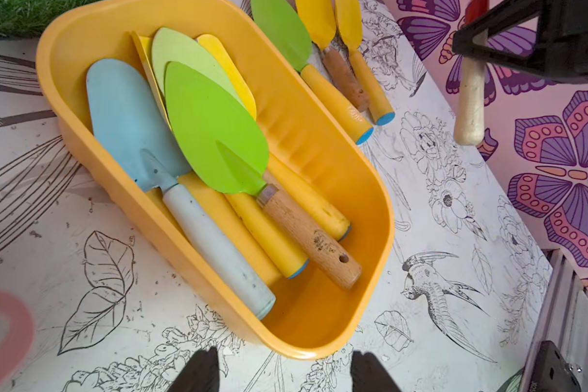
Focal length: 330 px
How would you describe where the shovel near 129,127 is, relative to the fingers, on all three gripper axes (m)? 0.106 m to the left, 0.021 m up and 0.149 m forward.
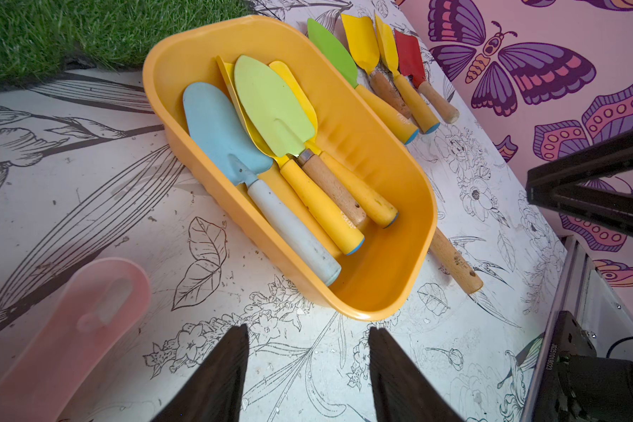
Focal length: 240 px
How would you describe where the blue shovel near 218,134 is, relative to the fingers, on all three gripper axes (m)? 0.076 m to the left, 0.048 m up and 0.139 m forward.
